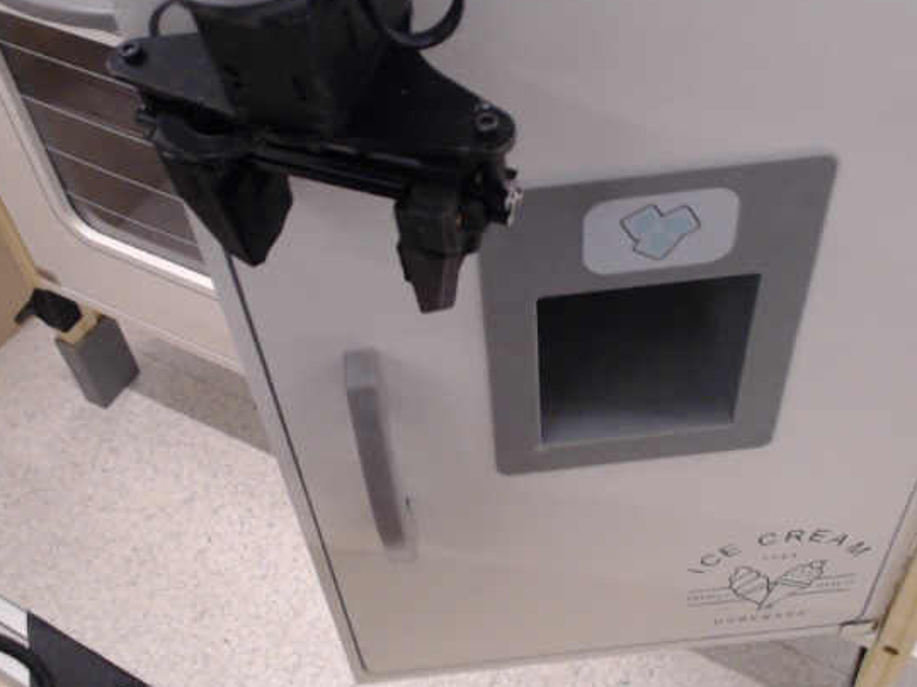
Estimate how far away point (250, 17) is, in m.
0.196
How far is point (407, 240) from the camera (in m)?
0.252
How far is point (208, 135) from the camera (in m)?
0.260
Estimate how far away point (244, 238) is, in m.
0.285
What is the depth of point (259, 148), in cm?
25.8
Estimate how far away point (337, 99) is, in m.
0.226
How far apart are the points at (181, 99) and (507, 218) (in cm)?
8.2
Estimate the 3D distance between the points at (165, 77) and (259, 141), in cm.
2.6
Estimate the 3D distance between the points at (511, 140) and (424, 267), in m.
0.047
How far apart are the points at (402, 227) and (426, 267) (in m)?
0.017
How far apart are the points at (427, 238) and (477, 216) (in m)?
0.013
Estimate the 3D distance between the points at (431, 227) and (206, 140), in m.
0.064
